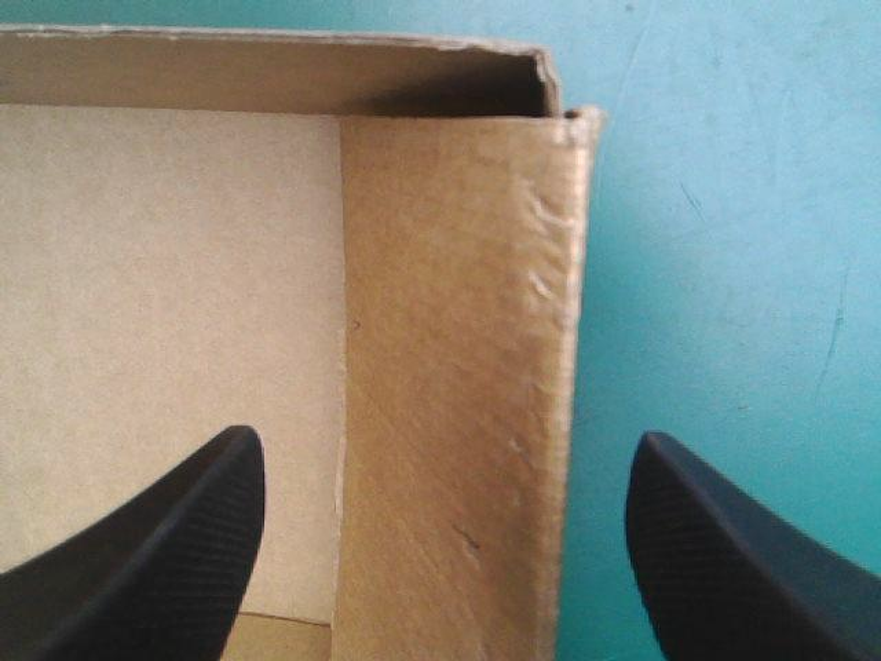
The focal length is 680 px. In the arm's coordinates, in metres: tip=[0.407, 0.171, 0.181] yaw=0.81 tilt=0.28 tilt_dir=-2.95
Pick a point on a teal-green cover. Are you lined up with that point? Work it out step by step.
Teal-green cover: at (716, 276)
Going straight down, the gripper lands at: (510, 348)
Gap right in the image ≈ 0.057 m
Gap up in the image ≈ 0.025 m
Image right, in the arm's axes = (cos(yaw), sin(yaw)) = (cos(0.81), sin(0.81)) = (0.689, 0.724)
Image up, in the arm's axes = (-sin(yaw), cos(yaw)) = (-0.724, 0.689)
Move = gap right × image right + gap up × image up = 0.057 × (0.689, 0.724) + 0.025 × (-0.724, 0.689) = (0.021, 0.058) m
Goal = tip + move = (0.407, 0.171) + (0.021, 0.058) = (0.428, 0.229) m
Distance to move = √(0.021² + 0.058²) = 0.062 m
Lined up (within 0.02 m)? 0.062 ≥ 0.02, so no
